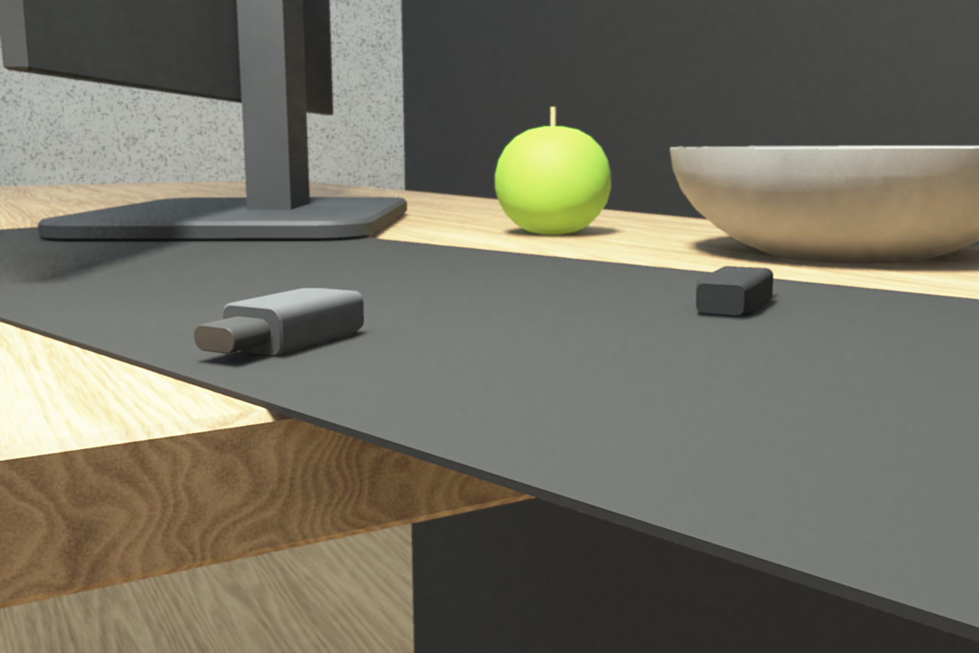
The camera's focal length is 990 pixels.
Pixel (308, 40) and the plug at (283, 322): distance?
about 569 mm
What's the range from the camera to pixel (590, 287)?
about 329 mm
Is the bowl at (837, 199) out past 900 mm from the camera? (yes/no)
no
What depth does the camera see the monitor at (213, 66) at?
about 503 mm
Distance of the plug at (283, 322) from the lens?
about 221 mm
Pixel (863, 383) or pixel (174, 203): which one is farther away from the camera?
pixel (174, 203)
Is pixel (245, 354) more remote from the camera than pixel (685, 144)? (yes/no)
no
